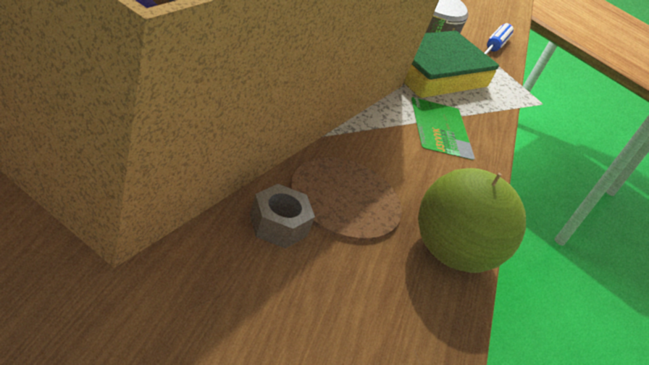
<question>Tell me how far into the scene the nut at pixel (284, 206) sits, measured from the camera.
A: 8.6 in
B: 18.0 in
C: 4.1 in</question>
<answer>B</answer>
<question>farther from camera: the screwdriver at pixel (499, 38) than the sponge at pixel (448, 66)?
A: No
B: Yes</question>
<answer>B</answer>
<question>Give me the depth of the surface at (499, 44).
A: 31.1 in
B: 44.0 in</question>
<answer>A</answer>
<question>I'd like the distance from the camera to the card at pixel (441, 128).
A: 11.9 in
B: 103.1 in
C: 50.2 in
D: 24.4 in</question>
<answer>D</answer>
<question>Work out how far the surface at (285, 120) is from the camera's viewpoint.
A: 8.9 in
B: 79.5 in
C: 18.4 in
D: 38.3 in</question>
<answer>C</answer>
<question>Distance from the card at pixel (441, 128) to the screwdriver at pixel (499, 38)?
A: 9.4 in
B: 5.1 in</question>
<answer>A</answer>
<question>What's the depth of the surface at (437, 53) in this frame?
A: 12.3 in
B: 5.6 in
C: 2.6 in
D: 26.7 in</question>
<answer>D</answer>
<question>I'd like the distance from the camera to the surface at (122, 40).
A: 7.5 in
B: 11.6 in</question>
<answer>B</answer>
